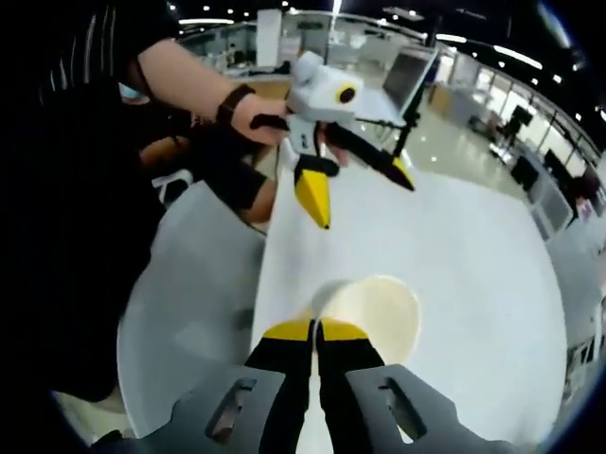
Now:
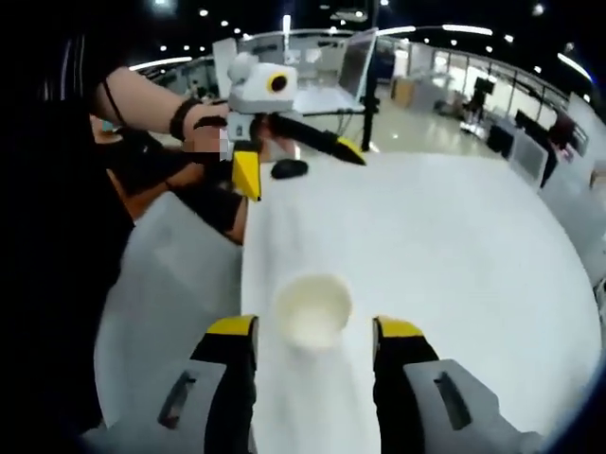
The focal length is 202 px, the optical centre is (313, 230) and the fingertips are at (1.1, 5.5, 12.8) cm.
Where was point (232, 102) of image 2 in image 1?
[293, 103]
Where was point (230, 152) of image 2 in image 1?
[293, 164]
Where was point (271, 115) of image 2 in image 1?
[331, 124]
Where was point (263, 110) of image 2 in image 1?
[327, 119]
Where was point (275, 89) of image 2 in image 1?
[342, 100]
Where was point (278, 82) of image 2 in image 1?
[347, 94]
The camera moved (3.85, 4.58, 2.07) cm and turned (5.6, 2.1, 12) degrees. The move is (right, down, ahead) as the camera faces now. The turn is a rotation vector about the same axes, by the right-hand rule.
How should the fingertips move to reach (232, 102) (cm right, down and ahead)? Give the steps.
Same point in image 1: (293, 103)
Lens distortion: too large to triangulate
Depth ~ 19.3 cm
Right of the camera ~ -9.8 cm
Down from the camera ~ -15.5 cm
From the fingertips = (right, down, depth) - fingertips = (-9.8, -15.5, 19.3) - (1.1, 5.5, 12.8) = (-10.9, -21.0, 6.5) cm
Between the fingers? no
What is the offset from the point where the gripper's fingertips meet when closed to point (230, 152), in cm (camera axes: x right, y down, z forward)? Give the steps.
Same point in image 1: (293, 164)
Lens distortion: too large to triangulate
Depth ~ 17.1 cm
Right of the camera ~ -7.9 cm
Down from the camera ~ -7.5 cm
From the fingertips = (right, down, depth) - fingertips = (-7.9, -7.5, 17.1) - (1.1, 5.5, 12.8) = (-9.0, -13.0, 4.3) cm
Between the fingers? no
